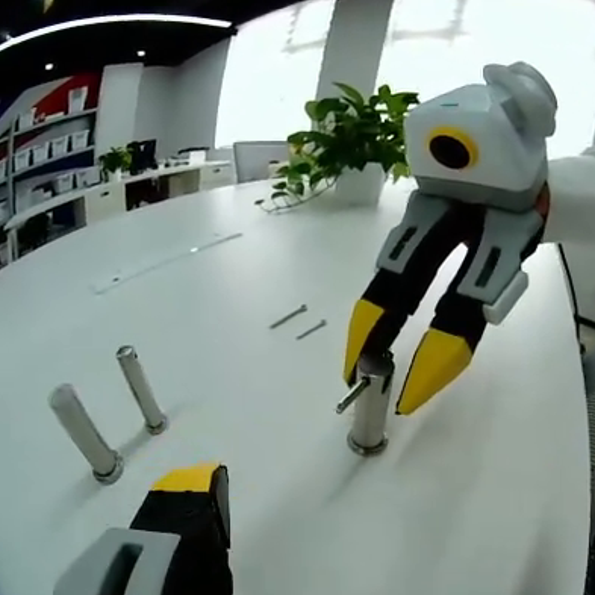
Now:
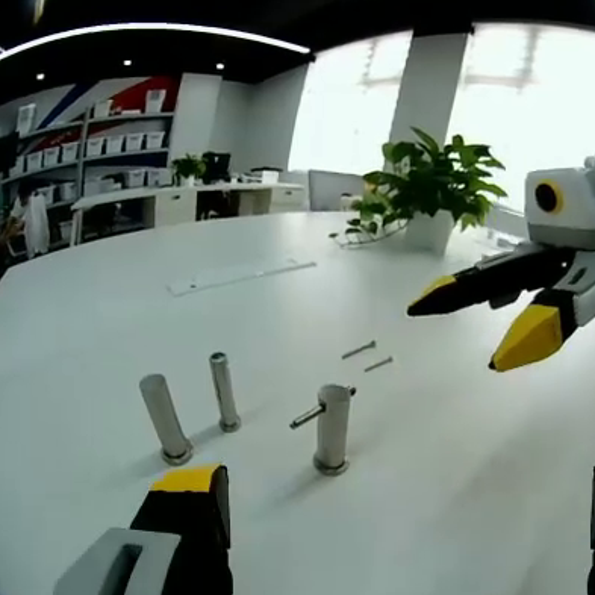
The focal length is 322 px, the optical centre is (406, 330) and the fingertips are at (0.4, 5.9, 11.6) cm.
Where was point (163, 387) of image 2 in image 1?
[73, 399]
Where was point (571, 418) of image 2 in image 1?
[534, 368]
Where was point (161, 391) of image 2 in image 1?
[72, 404]
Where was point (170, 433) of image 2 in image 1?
[94, 450]
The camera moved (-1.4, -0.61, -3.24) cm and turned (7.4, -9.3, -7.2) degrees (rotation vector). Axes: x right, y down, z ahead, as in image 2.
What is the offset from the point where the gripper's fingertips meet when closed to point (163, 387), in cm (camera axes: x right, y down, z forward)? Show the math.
In image 1: (73, 399)
Lens distortion: too large to triangulate
Estimated depth ≈ 15.2 cm
Right of the camera ≈ -14.8 cm
Down from the camera ≈ 3.5 cm
From the fingertips = (right, down, depth) - fingertips = (-14.8, 3.5, 15.2) - (0.4, 5.9, 11.6) = (-15.2, -2.4, 3.6) cm
Between the fingers? no
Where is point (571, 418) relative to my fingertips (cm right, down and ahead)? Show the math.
In image 1: (534, 368)
Lens distortion: too large to triangulate
Estimated depth ≈ 30.6 cm
Right of the camera ≈ 17.8 cm
Down from the camera ≈ 9.5 cm
From the fingertips = (right, down, depth) - fingertips = (17.8, 9.5, 30.6) - (0.4, 5.9, 11.6) = (17.4, 3.6, 19.0) cm
Between the fingers? no
